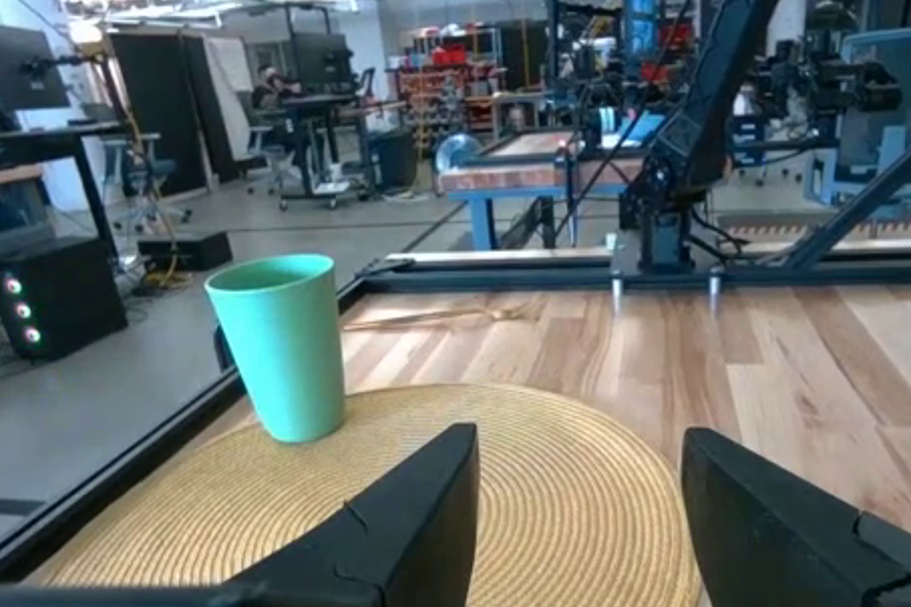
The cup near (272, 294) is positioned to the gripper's left.
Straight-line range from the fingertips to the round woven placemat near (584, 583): 0.236 m.
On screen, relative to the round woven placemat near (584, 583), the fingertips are higher.
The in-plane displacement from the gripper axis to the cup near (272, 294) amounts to 0.178 m to the left and 0.054 m down.
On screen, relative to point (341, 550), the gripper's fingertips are higher.
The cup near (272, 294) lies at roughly 0.416 m from the camera.
